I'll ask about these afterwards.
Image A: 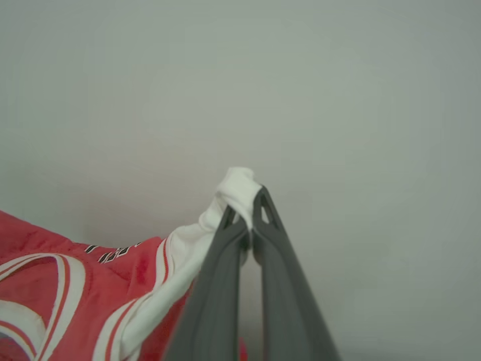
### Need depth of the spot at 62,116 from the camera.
312 millimetres

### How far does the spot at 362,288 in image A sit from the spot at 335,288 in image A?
38 millimetres

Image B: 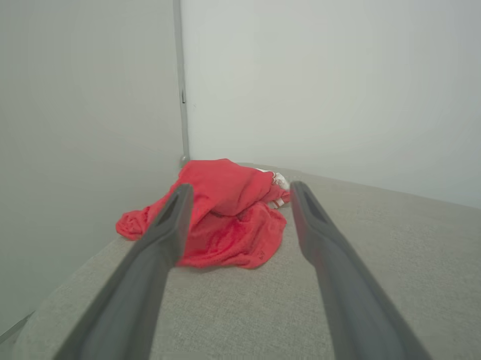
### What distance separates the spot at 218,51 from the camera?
738 millimetres

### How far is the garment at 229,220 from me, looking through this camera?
319 millimetres

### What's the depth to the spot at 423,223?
374 millimetres

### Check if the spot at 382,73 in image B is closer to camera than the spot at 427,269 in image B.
No

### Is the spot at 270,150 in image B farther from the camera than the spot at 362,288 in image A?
Yes

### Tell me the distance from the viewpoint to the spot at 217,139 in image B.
861 millimetres

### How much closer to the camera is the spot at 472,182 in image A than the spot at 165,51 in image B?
464 millimetres

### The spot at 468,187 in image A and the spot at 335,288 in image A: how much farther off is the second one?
100 millimetres

